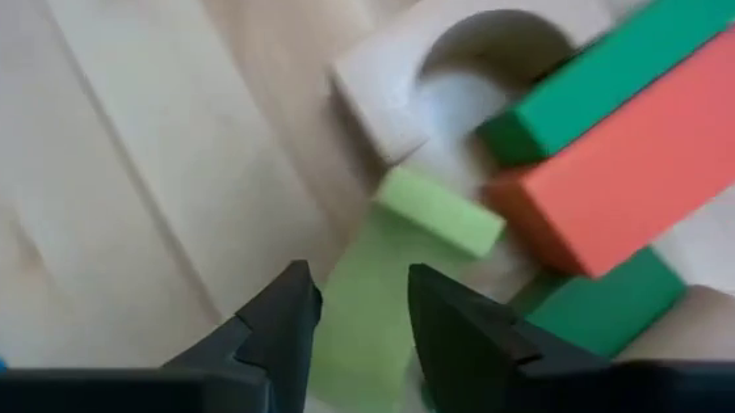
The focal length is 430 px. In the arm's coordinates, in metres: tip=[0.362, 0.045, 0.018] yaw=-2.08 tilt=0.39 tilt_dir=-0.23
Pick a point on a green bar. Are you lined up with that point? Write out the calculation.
Green bar: at (691, 12)
Going straight down, the gripper lands at: (366, 267)
Error right in the picture ≈ 0.073 m
Error up in the picture ≈ 0.062 m
Picture right, in the arm's axes = (cos(yaw), sin(yaw)) = (cos(-2.08), sin(-2.08)) = (-0.487, -0.873)
Picture up, in the arm's axes = (-sin(yaw), cos(yaw)) = (0.873, -0.487)
Move = error right · picture right + error up · picture up = 0.073 · (-0.487, -0.873) + 0.062 · (0.873, -0.487) = (0.019, -0.094) m
Goal = tip + move = (0.362, 0.045) + (0.019, -0.094) = (0.381, -0.049) m
Distance to move = √(0.019² + (-0.094)²) = 0.096 m
Lined up (within 0.02 m)? 0.096 ≥ 0.02, so no
